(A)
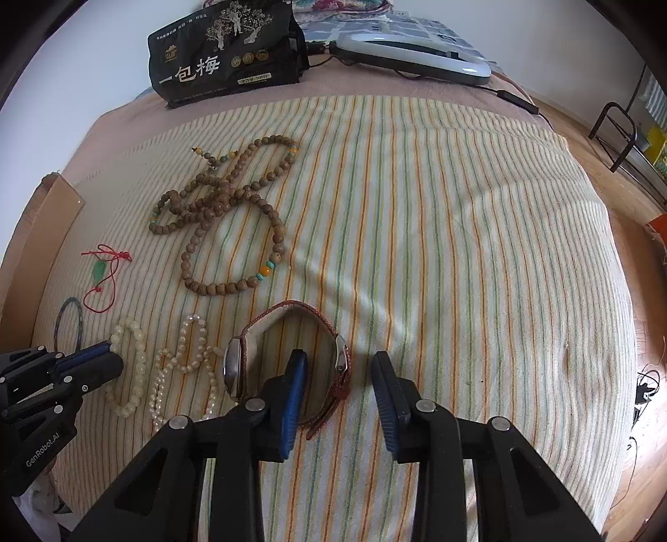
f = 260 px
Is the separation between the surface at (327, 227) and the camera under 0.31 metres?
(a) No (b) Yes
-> b
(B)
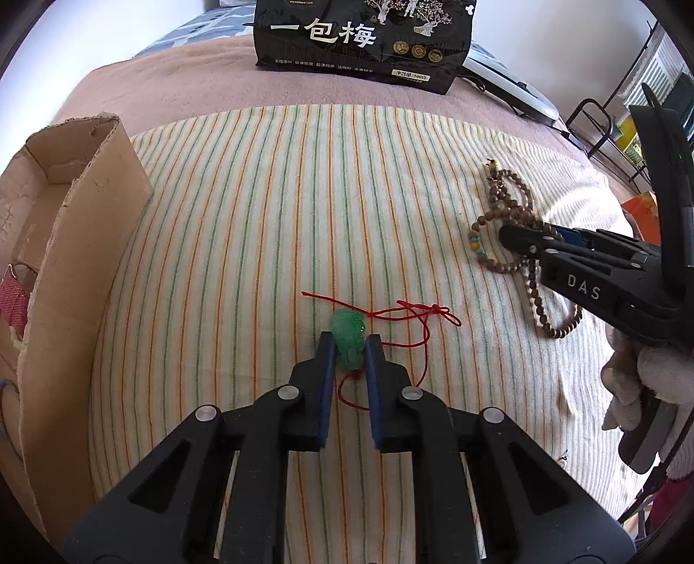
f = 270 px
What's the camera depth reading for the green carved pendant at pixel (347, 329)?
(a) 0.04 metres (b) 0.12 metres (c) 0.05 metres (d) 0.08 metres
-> b
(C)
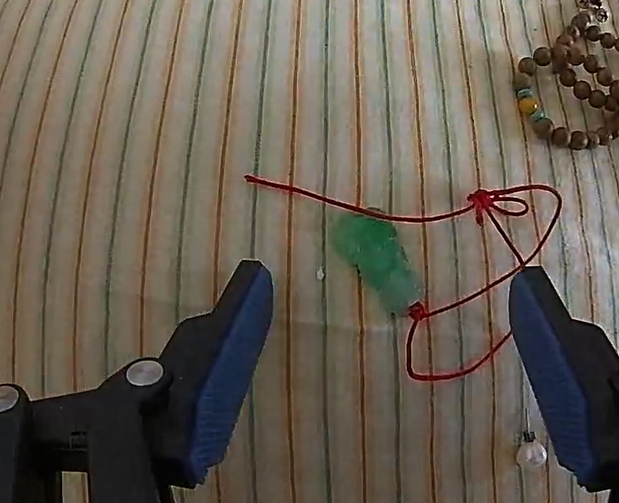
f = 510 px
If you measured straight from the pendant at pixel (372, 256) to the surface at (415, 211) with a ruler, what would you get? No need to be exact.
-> 0.02 metres
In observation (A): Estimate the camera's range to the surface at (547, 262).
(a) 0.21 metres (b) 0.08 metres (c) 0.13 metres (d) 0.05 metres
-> c
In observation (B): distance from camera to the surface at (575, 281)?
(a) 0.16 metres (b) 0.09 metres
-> b
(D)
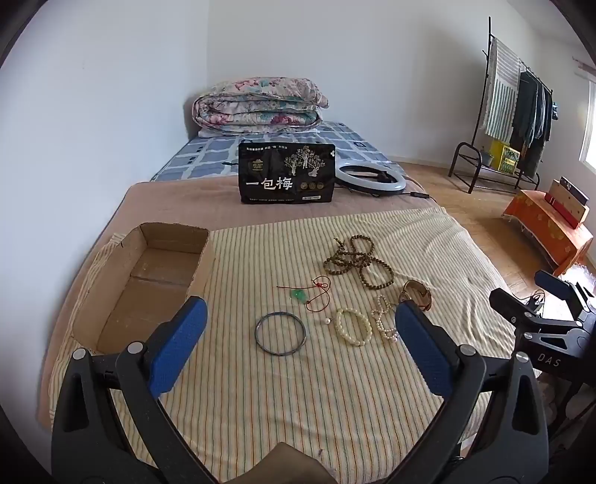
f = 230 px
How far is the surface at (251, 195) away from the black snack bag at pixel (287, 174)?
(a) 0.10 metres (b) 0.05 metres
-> a
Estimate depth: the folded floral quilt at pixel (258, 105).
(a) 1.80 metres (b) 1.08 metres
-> b
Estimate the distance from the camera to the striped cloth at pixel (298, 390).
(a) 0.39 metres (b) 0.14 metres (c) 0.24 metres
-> c
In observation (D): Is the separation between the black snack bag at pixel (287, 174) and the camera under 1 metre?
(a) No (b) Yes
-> b
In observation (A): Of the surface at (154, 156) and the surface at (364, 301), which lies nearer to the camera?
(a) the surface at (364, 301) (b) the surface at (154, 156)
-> a
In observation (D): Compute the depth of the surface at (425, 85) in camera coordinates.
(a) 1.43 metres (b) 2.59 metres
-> a
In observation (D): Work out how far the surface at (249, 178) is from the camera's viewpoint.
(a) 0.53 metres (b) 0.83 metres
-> a
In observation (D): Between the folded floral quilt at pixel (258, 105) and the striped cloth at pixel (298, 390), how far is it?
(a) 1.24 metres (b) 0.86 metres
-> a
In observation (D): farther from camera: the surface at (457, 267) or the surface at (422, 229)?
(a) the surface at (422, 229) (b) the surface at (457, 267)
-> a
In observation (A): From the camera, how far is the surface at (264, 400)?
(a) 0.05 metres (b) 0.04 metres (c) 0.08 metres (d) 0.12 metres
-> c
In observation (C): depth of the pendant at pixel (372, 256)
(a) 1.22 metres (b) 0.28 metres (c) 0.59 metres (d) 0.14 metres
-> d
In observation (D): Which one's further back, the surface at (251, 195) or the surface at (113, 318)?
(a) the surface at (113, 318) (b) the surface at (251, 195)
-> b
